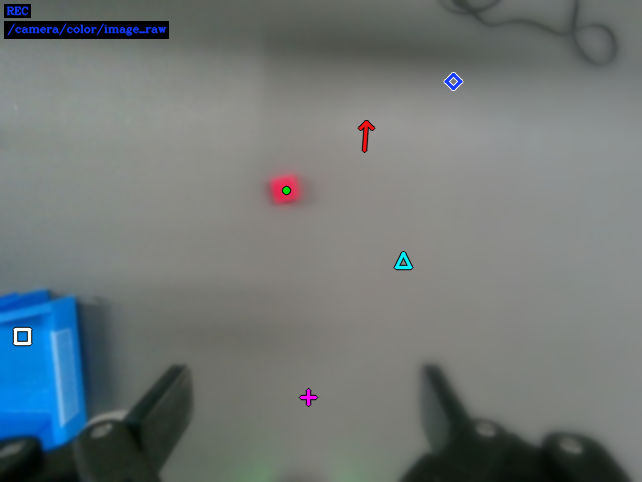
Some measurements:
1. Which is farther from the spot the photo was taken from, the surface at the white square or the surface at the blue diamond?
the surface at the white square
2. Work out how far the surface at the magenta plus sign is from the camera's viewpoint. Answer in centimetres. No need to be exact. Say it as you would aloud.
sixty-seven centimetres
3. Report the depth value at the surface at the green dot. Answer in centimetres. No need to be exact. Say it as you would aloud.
fifty-eight centimetres
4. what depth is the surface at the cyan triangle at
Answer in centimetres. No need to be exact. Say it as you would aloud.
sixty-three centimetres
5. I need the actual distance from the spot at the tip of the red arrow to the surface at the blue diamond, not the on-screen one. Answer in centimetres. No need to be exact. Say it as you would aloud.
fourteen centimetres
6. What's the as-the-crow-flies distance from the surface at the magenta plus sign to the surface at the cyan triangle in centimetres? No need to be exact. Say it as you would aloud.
twenty-nine centimetres
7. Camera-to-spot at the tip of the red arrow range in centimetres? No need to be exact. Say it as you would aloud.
fifty-nine centimetres
